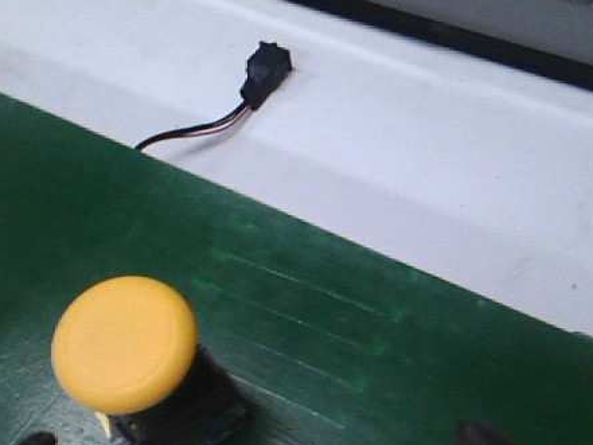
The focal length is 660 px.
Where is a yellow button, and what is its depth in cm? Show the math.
Location: (125, 339)
Edge pixels: (73, 396), (176, 293)
Span in the image = sqrt((176 - 73)**2 + (396 - 293)**2) = 146 px
Real span ~ 3.8 cm
Depth = focal length * real span / span in the image = 660 * 3.8 / 146 = 17.2 cm
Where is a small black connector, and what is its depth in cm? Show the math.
Location: (269, 66)
Edge pixels: (243, 99), (282, 48)
Span in the image = sqrt((282 - 243)**2 + (99 - 48)**2) = 64 px
Real span ~ 3.9 cm
Depth = focal length * real span / span in the image = 660 * 3.9 / 64 = 40.2 cm
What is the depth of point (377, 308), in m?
0.244
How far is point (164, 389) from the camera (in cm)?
16.8
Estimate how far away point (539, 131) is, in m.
0.352
